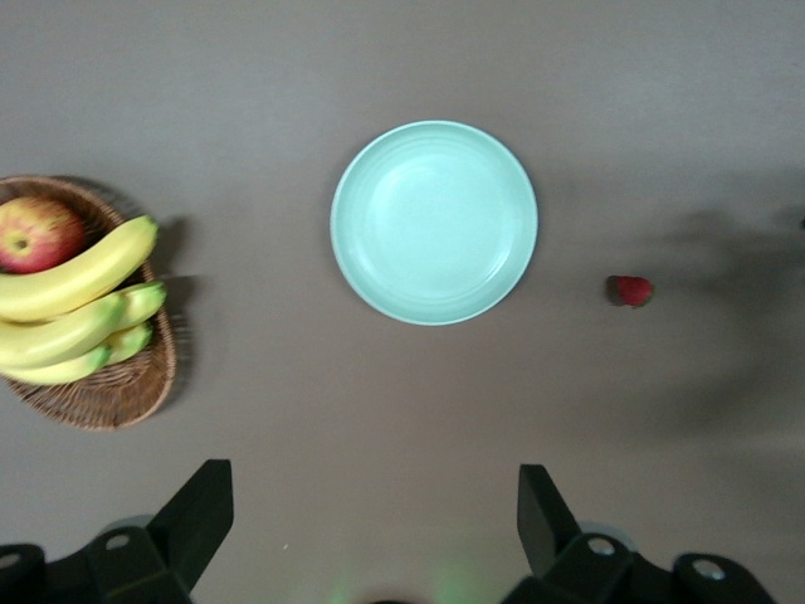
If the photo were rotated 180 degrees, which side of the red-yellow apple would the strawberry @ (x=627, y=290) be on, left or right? left
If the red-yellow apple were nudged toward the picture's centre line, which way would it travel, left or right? right
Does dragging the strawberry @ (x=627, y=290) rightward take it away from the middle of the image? yes
